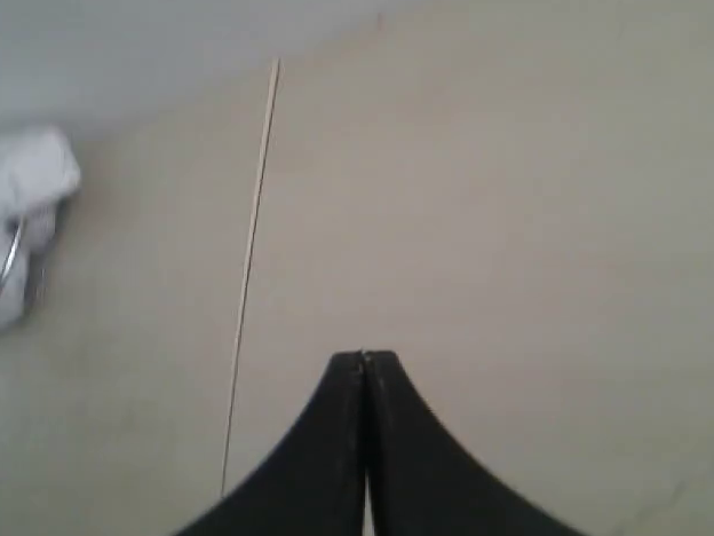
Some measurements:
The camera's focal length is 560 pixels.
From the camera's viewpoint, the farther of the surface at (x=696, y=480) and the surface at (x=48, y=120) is the surface at (x=48, y=120).
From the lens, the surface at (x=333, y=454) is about 3.1 inches away.
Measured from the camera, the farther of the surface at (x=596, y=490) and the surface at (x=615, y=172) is the surface at (x=615, y=172).
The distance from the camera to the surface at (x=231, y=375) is 18.0 inches.
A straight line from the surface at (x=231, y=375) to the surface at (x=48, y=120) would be 18.1 inches long.
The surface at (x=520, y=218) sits 14.0 inches from the camera.
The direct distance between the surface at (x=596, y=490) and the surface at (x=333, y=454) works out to 9.8 inches.
